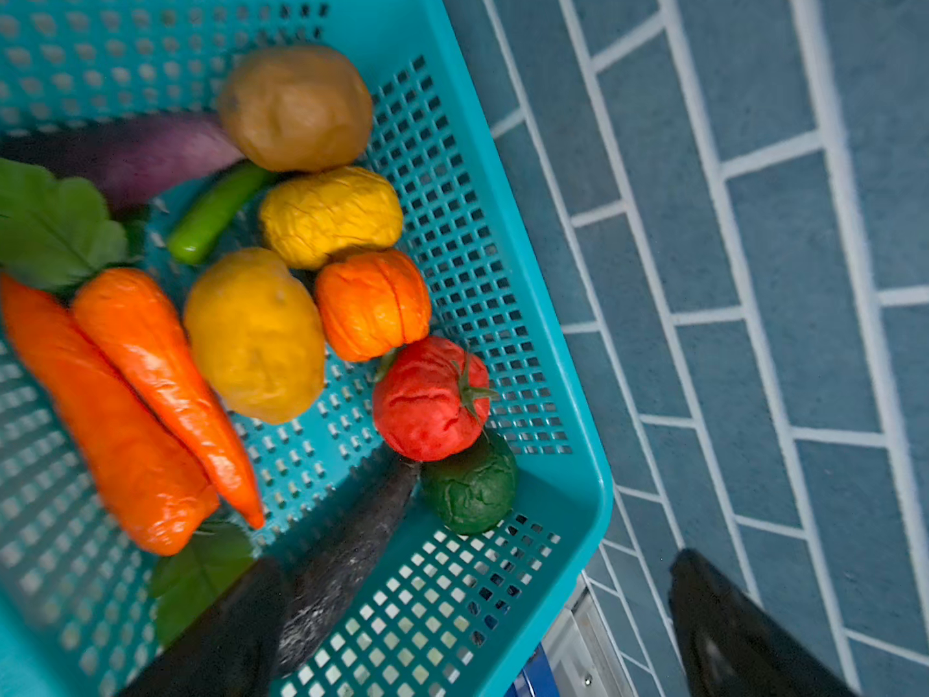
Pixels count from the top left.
The teal basket at (8, 30) should sit in the middle of the final image. Trimming is not allowed, only adding canvas: which side, right or left?
Left

Does moving the brown potato at (293, 101) to the image centre require increasing its x-coordinate?
Yes

